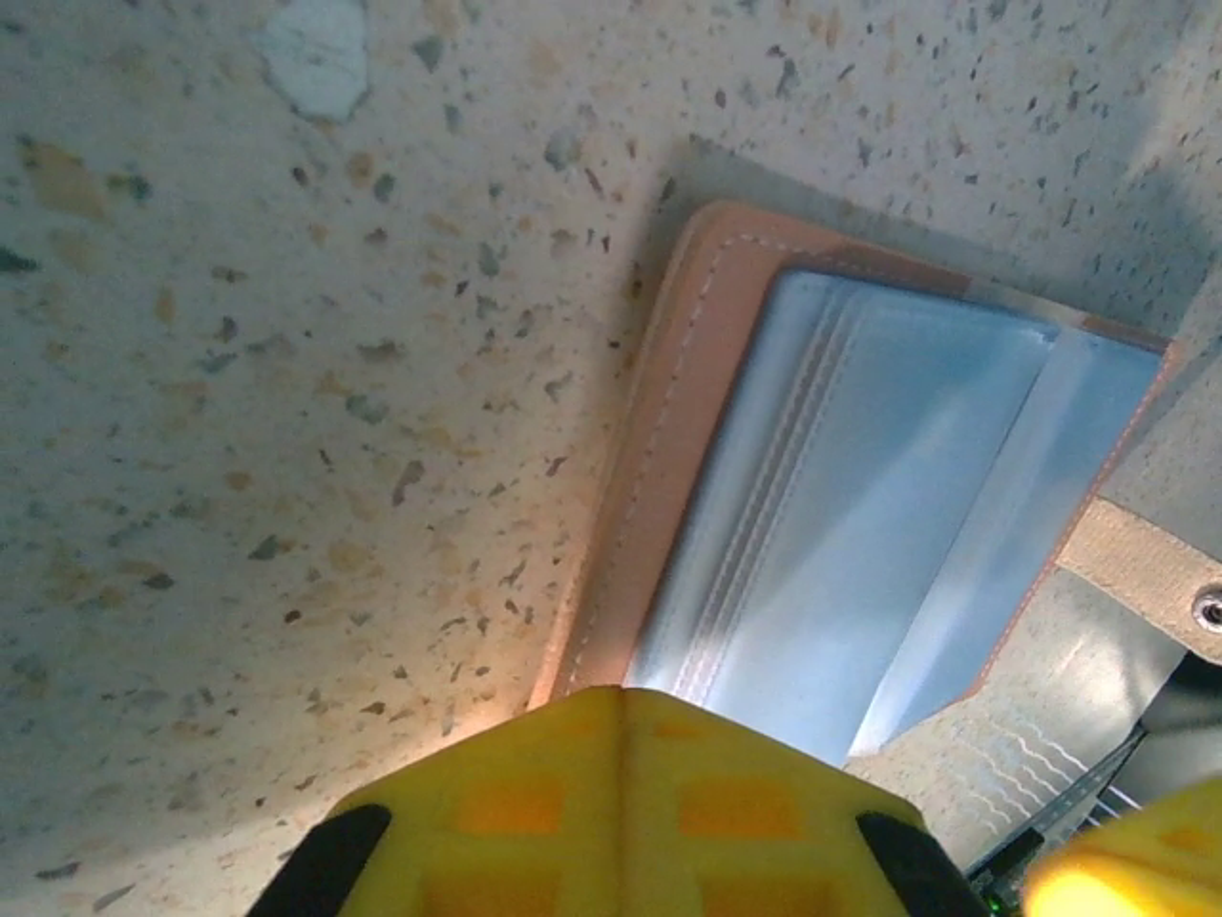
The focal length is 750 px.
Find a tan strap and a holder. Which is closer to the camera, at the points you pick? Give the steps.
Tan strap: pixel (1146, 564), depth ~ 18.4 cm
Holder: pixel (841, 497), depth ~ 10.0 cm
Compare the depths: 10.0 < 18.4
Closer: holder
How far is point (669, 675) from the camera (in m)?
0.098
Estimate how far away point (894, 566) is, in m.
0.119
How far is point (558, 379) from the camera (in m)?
0.077
